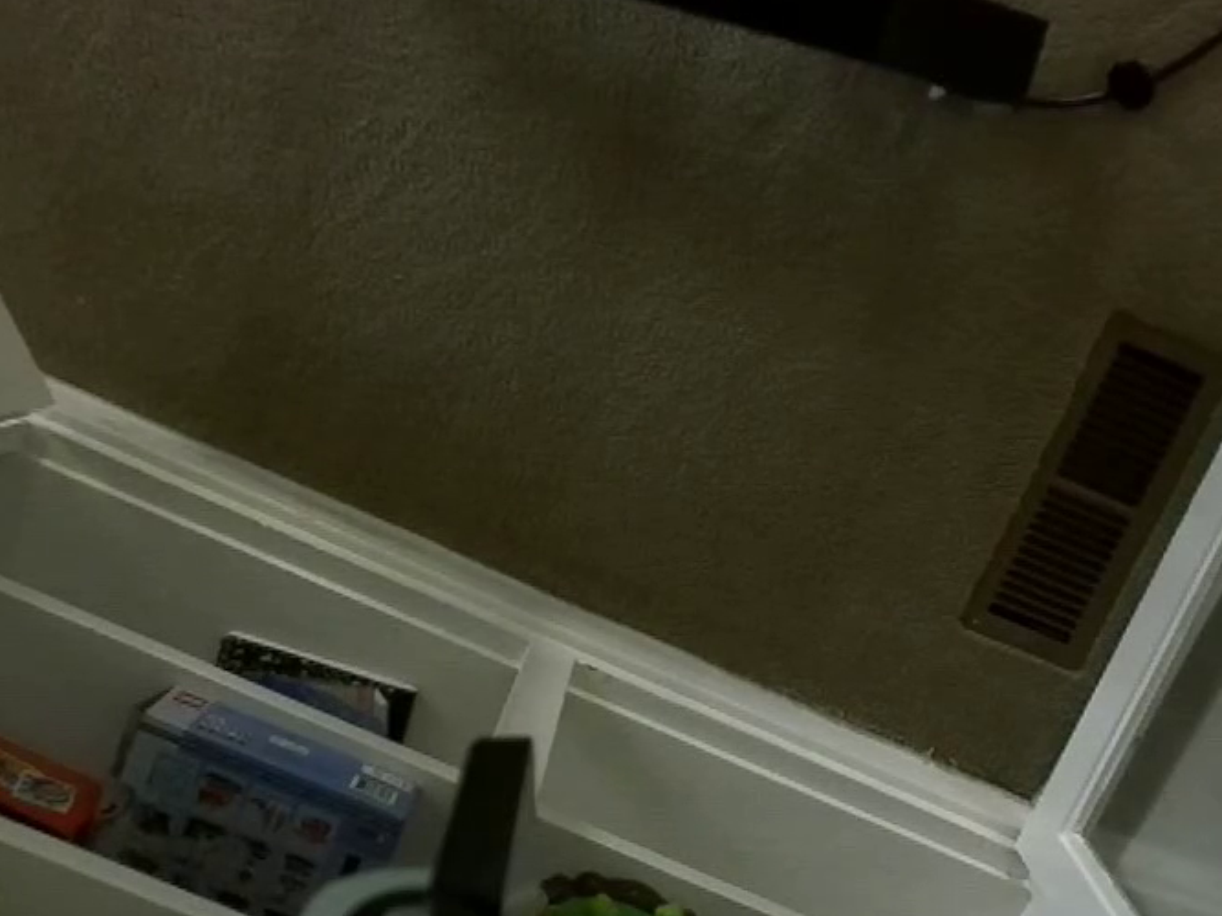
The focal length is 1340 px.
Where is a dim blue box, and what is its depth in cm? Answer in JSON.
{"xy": [257, 814], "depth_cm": 92.4}
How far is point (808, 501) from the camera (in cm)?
130.7
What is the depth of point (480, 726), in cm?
128.1
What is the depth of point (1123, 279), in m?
1.224
